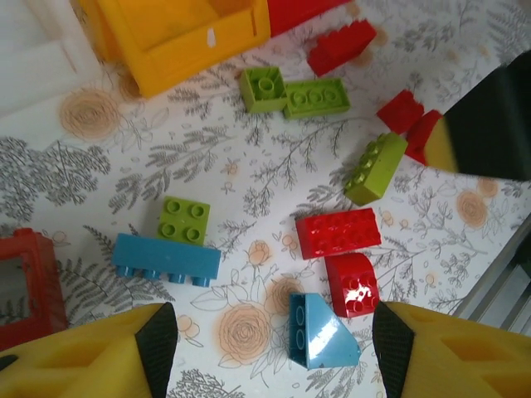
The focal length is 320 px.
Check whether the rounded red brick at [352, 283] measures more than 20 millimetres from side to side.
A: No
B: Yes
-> B: Yes
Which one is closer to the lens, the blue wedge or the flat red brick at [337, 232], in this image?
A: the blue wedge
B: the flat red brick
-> A: the blue wedge
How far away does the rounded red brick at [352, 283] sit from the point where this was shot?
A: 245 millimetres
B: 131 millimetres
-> A: 245 millimetres
